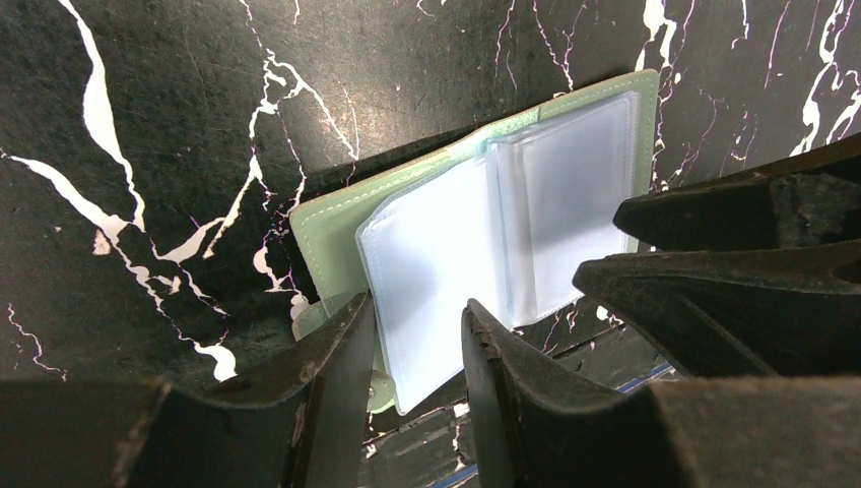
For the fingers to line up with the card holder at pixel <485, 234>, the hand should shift 1.1 in to the right.
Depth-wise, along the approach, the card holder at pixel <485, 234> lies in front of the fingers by 1.3 in.
